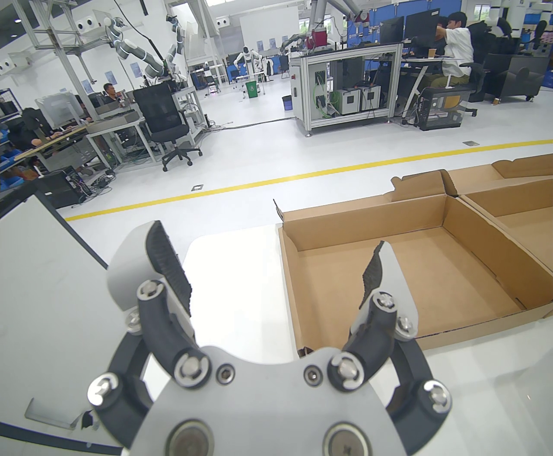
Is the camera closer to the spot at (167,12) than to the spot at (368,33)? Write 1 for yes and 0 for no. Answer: 0
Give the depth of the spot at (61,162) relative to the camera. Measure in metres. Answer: 2.78
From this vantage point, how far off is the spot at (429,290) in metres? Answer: 0.30
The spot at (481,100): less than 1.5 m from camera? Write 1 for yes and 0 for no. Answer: 0
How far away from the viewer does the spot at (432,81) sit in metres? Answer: 2.59
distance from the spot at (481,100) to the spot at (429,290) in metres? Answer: 4.80
